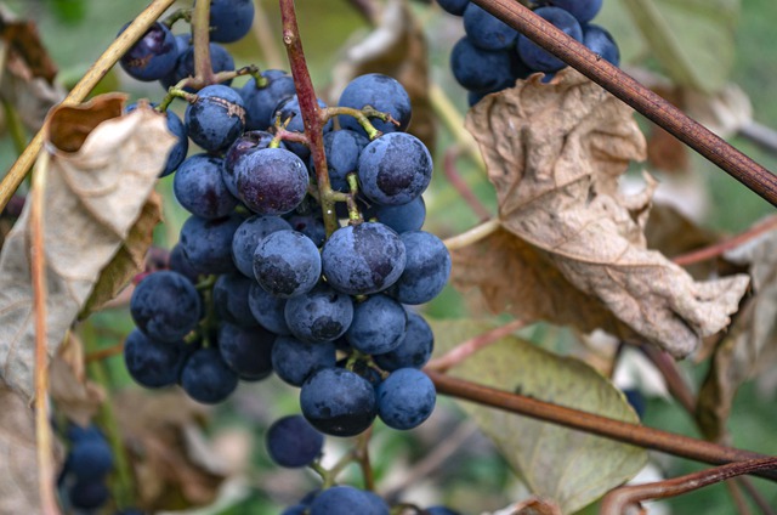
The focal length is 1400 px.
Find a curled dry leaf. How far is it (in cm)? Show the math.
Location: (582, 221)
Edge pixels: (497, 95), (674, 355)
Apparent size = √((674 − 497)² + (355 − 95)²) = 315 px
True size ≈ 7.3 cm
Depth = focal length × true size ÷ apparent size = 1400 × 7.3 ÷ 315 = 32.4 cm
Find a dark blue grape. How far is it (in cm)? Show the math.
Location: (363, 259)
Edge pixels: (322, 267), (403, 249)
Apparent size = √((403 − 322)² + (267 − 249)²) = 83 px
True size ≈ 1.6 cm
Depth = focal length × true size ÷ apparent size = 1400 × 1.6 ÷ 83 = 27.0 cm
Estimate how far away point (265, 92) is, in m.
0.295
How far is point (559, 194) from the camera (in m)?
0.323
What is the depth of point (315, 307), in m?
0.277
